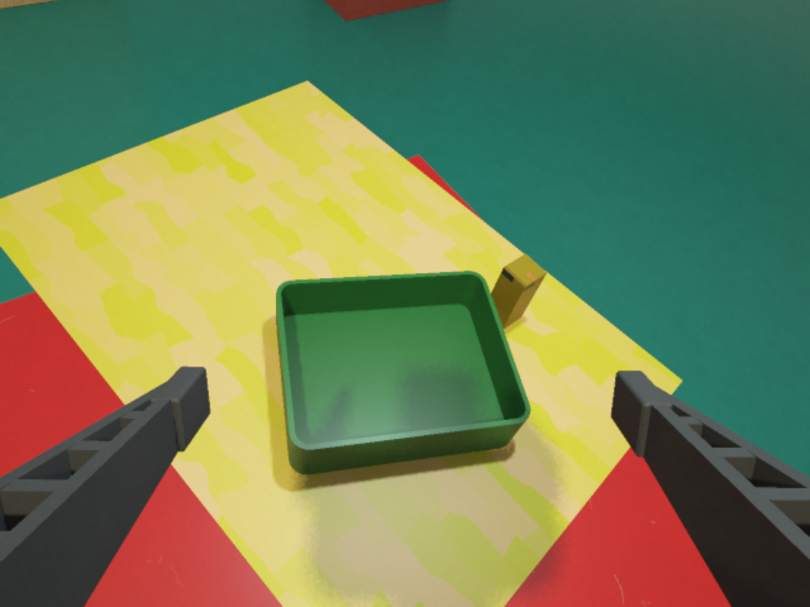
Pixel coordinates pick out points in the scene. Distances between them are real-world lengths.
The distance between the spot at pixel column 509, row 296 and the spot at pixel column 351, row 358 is 13.3cm.
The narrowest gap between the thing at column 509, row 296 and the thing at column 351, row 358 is 0.8cm.
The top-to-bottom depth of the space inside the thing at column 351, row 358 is 4.0cm.
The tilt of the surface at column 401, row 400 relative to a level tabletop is 0°.
